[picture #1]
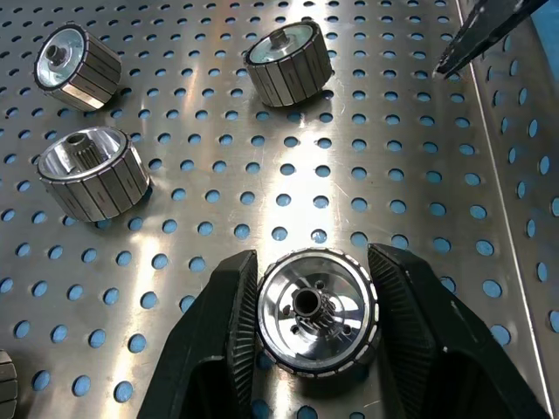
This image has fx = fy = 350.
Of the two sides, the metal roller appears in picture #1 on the left.
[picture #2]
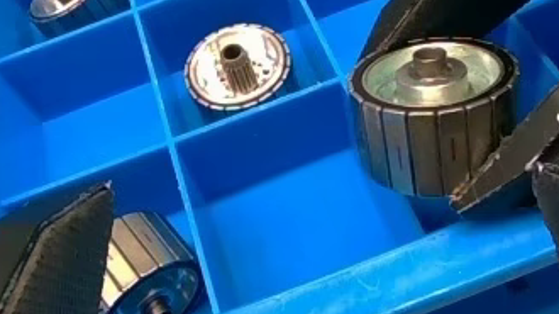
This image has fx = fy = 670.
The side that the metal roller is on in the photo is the right.
